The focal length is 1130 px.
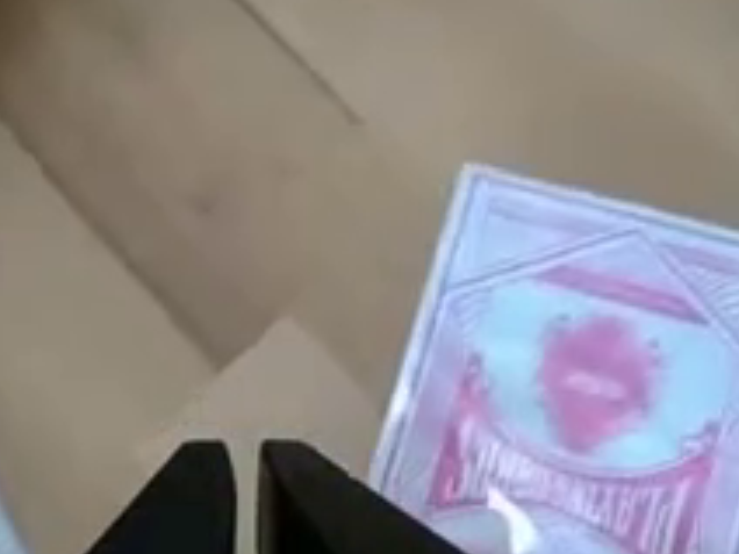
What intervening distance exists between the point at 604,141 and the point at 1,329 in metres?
0.129

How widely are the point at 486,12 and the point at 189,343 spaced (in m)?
0.091

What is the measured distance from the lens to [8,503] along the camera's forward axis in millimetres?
225

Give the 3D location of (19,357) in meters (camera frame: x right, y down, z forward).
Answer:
(-0.074, 0.017, 0.231)

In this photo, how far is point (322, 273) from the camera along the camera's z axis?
0.233 m

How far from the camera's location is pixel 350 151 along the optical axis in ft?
0.778

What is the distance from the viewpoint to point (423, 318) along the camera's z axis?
21.4 centimetres

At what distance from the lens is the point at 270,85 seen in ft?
0.789

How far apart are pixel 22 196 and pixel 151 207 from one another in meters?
0.029

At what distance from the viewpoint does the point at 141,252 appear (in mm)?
235

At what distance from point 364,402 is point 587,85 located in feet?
0.253

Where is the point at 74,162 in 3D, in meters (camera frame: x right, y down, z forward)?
(-0.064, -0.025, 0.239)

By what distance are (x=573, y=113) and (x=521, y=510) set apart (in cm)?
8.1

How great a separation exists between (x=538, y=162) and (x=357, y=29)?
0.152 feet

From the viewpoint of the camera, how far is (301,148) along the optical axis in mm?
238

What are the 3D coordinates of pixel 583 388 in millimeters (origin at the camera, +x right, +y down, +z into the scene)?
(36, 20, 210)

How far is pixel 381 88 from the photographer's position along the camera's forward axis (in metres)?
0.239

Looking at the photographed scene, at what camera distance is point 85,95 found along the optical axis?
0.792 feet
